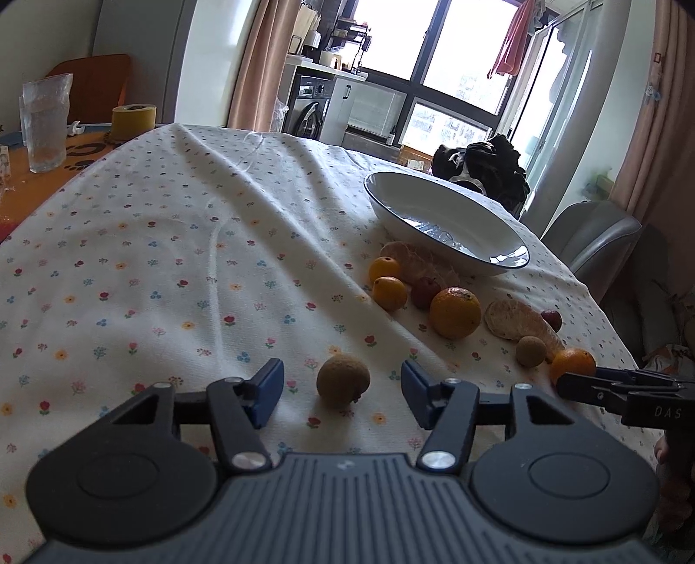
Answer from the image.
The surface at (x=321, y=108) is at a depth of 191.4 cm.
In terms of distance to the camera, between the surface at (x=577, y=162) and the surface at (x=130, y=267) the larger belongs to the surface at (x=577, y=162).
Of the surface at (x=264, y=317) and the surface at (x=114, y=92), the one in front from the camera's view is the surface at (x=264, y=317).
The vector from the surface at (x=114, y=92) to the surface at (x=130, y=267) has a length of 97.1 cm.
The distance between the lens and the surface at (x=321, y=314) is 21.6 cm.
